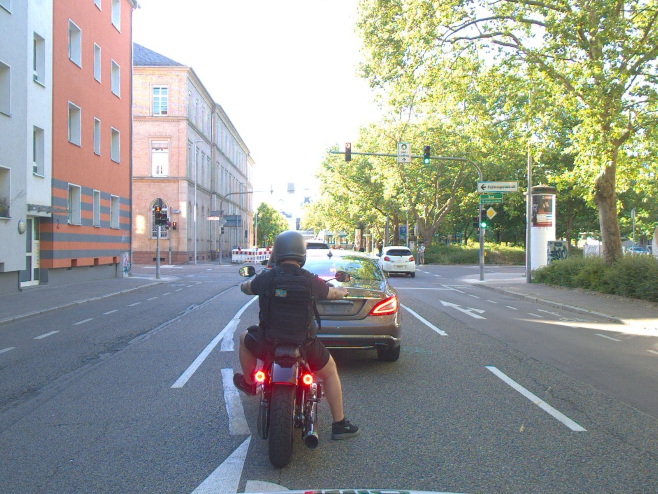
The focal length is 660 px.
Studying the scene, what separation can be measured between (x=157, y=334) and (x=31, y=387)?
438cm

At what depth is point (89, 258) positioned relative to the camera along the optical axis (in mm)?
25186

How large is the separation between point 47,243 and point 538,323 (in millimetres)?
15826

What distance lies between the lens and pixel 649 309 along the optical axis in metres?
16.0

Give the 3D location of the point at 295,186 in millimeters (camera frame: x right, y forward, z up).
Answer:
(-2618, 51835, 4482)

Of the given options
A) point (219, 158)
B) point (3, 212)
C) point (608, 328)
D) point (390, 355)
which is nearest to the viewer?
point (390, 355)

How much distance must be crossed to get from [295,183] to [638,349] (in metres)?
42.8

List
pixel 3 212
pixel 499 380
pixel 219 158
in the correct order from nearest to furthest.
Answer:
pixel 499 380 < pixel 3 212 < pixel 219 158

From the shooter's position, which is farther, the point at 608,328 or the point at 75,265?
the point at 75,265

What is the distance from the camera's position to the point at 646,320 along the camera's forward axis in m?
14.0

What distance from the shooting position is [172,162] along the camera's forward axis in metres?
48.0

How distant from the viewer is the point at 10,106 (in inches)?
732

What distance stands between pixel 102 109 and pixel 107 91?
38.2 inches

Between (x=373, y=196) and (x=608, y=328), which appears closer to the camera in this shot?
(x=608, y=328)

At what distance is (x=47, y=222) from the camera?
2179 centimetres

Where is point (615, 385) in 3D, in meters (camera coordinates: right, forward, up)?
(3.26, 7.61, -1.51)

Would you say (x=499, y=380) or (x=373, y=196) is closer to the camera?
(x=499, y=380)

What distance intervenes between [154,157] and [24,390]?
43.0 metres

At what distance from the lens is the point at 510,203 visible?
59287 millimetres

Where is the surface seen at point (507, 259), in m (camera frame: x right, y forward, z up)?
(13.92, 52.03, -0.93)

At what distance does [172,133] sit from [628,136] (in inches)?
1344

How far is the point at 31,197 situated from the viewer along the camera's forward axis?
2013 cm

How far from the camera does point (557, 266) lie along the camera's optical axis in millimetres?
24182
